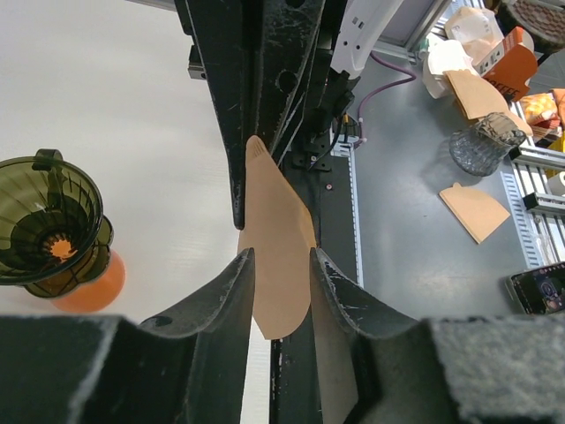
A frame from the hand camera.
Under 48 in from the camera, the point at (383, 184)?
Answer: yes
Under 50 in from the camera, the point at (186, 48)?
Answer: yes
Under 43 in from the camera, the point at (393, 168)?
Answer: yes
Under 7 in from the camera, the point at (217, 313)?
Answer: yes
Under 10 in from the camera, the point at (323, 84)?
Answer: yes
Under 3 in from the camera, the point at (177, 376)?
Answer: yes
